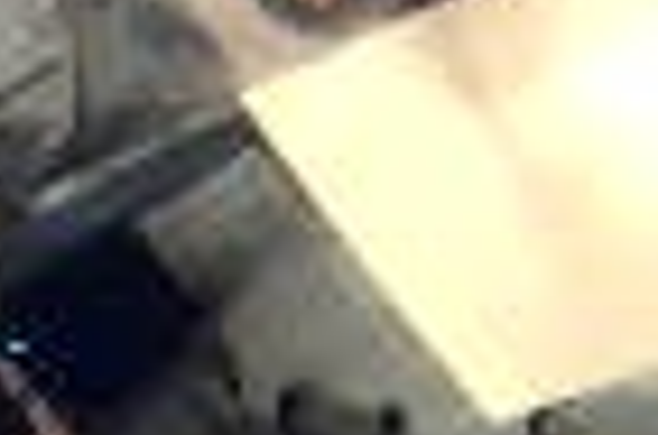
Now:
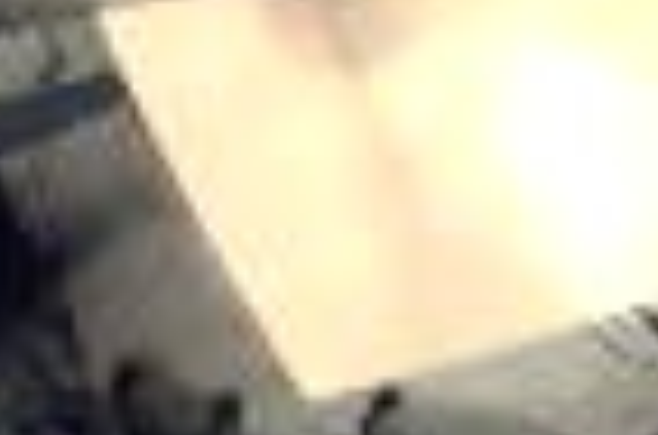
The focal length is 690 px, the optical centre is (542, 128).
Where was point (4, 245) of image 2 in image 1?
[157, 299]
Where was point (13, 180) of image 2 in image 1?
[158, 236]
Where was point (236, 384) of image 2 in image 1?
[398, 394]
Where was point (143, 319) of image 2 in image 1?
[300, 344]
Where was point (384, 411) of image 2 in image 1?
[558, 409]
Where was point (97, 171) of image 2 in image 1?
[238, 213]
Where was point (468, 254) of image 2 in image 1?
[643, 260]
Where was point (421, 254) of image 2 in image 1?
[595, 266]
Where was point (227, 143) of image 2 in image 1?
[383, 182]
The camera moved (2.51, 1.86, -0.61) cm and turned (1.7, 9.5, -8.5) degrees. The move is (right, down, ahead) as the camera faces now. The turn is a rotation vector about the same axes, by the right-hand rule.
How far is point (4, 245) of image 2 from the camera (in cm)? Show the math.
Match in image 1: (157, 299)
Lens distortion: too large to triangulate
Estimated depth ≈ 168.2 cm
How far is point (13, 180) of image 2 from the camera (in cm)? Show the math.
Match in image 1: (158, 236)
Lens distortion: too large to triangulate
Estimated depth ≈ 163.1 cm
